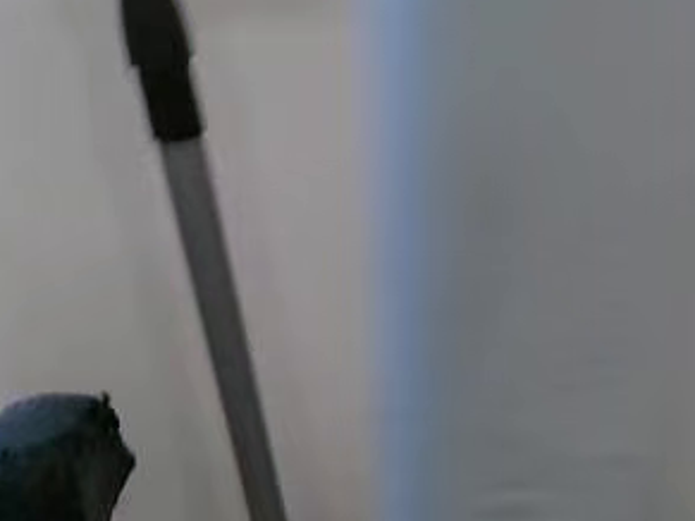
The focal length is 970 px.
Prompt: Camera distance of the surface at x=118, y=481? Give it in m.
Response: 0.104 m.

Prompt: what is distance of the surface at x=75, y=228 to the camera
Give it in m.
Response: 0.543 m.

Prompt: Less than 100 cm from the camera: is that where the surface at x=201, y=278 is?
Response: Yes.

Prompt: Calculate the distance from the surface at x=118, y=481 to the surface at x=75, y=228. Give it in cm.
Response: 46.0 cm.

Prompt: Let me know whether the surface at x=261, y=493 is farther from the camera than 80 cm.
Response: No.

